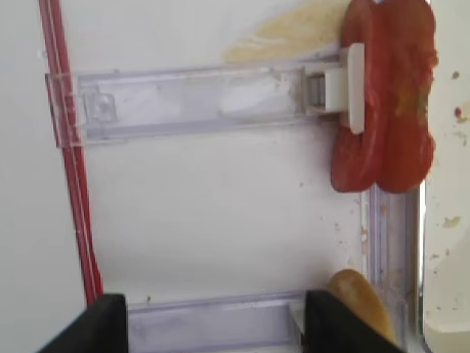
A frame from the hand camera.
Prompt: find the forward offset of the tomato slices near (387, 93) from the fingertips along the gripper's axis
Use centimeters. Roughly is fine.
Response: 13 centimeters

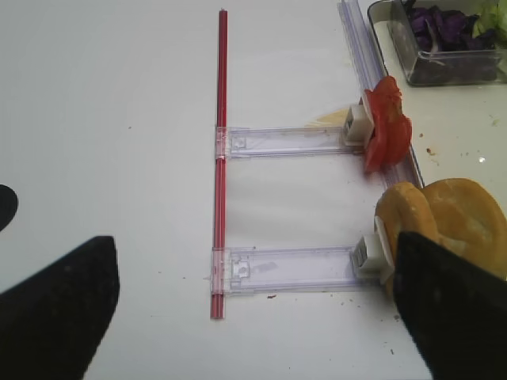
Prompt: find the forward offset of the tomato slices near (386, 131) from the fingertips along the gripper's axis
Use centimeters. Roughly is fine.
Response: 24 centimeters

